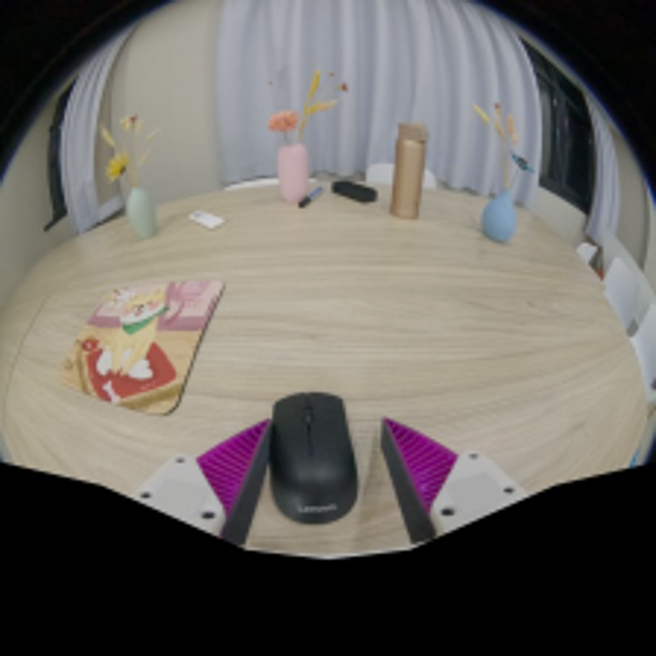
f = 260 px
(1) Camera-to-spot at pixel (188, 191) range? Tell me briefly.
Solution: 40.2 inches, roughly.
(2) Camera-to-spot at pixel (241, 294) range? Tell me briefly.
Solution: 12.5 inches, roughly.
(3) Camera-to-spot at pixel (487, 209) range? Tell me briefly.
Solution: 17.2 inches, roughly.
(4) Camera-to-spot at pixel (153, 282) range? Tell me briefly.
Solution: 13.6 inches, roughly.
(5) Camera-to-spot at pixel (376, 221) range? Tell me briefly.
Solution: 19.2 inches, roughly.
